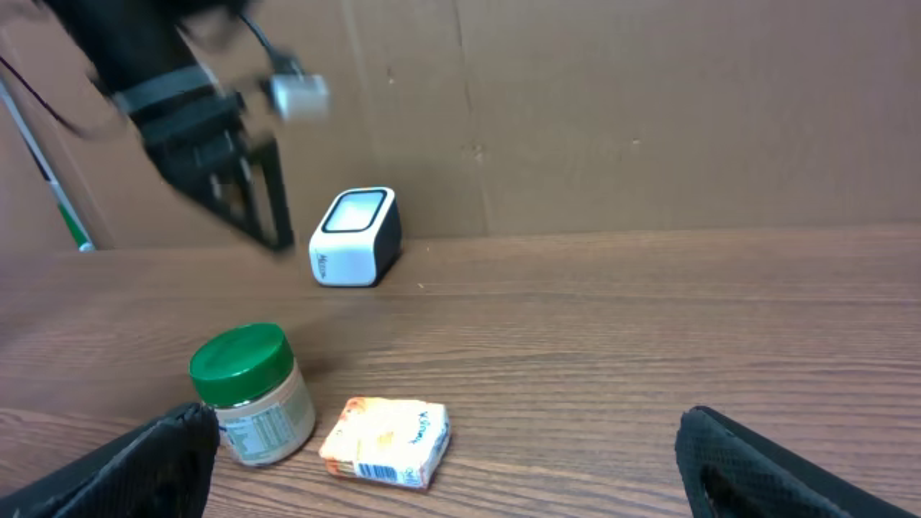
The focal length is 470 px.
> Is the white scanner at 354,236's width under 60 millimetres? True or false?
False.
